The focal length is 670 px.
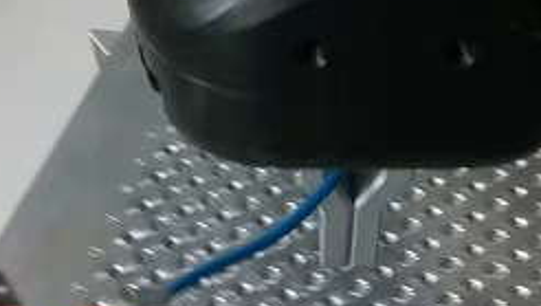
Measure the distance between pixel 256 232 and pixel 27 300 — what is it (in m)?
0.105

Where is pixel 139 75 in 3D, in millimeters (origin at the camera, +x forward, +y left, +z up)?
(402, 77, 45)

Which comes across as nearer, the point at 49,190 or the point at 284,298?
the point at 284,298

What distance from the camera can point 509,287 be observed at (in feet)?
0.955

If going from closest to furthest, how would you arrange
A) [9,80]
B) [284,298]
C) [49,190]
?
1. [284,298]
2. [49,190]
3. [9,80]

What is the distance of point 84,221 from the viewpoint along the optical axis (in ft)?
1.064

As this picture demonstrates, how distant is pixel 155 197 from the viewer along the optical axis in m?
0.332

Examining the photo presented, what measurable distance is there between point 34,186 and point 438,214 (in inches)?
8.02

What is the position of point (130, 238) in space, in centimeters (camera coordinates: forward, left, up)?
(32.0, 6.7, -4.1)

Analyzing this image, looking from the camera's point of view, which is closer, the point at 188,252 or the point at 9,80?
the point at 188,252

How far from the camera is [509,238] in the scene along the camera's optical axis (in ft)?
1.016

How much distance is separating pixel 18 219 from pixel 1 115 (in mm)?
109

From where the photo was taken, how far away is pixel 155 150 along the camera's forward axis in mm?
356

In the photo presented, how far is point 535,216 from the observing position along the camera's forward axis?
31.8cm

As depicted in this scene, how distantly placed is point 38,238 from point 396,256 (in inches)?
6.64

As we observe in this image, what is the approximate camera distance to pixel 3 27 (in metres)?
0.490

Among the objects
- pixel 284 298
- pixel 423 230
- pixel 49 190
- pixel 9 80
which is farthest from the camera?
pixel 9 80

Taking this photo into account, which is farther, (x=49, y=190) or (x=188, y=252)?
(x=49, y=190)

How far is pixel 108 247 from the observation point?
31.1 cm

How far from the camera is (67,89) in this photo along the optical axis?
0.433 meters

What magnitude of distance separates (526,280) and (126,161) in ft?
0.673

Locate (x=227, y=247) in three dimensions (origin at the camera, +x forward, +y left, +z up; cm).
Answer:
(30.7, 2.0, -4.4)

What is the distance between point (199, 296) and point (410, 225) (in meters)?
0.107
